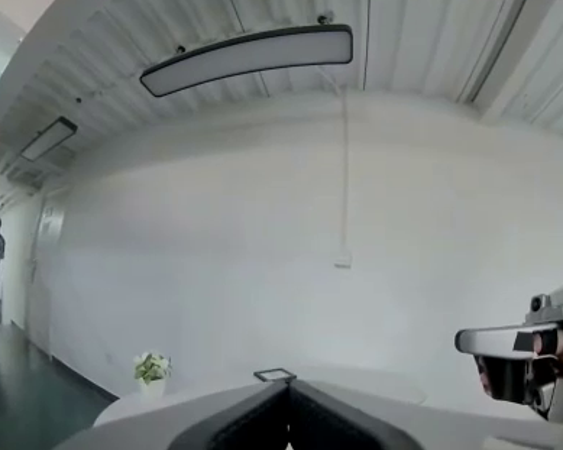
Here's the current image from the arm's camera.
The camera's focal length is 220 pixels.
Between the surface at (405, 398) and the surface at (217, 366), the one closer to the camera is the surface at (405, 398).
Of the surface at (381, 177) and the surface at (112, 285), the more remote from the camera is the surface at (112, 285).
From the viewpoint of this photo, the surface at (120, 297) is 1.47 meters away.
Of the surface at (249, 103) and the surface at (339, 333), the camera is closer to the surface at (339, 333).
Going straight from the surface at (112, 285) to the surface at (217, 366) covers 1.17 meters.
